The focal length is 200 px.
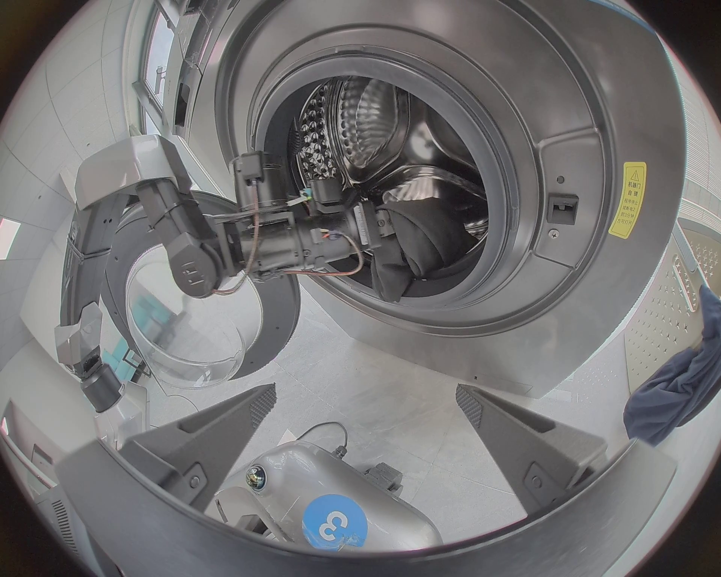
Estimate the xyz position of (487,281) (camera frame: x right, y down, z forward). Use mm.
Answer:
(129, -7, 178)

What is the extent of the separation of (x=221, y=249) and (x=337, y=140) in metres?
0.43

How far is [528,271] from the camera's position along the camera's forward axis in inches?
5.50

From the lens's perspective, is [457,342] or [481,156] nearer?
[481,156]

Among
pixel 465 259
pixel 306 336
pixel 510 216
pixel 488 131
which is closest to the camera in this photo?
pixel 488 131

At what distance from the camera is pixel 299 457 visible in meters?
0.27

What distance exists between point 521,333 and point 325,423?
56.8cm

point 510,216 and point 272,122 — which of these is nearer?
point 510,216

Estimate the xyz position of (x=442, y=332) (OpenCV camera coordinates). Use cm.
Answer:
(13.6, 7.4, 30.3)

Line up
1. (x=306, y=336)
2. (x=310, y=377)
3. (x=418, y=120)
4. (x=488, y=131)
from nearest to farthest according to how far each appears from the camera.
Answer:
(x=488, y=131) < (x=418, y=120) < (x=310, y=377) < (x=306, y=336)

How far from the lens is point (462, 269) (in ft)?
0.81

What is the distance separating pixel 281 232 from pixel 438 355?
37.9 centimetres

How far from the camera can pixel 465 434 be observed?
1.155 ft

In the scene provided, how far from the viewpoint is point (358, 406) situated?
1.699 ft

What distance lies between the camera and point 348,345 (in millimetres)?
686

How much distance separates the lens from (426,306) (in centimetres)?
27.5

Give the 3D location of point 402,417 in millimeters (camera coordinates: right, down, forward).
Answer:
(110, 339, 448)

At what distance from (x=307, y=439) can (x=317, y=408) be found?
0.11m

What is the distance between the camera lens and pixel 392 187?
47.9 cm

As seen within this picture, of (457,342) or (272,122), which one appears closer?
(272,122)

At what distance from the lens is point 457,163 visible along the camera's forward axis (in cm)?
32.2

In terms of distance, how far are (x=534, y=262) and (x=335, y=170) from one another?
515 mm

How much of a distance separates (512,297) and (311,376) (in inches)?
26.38
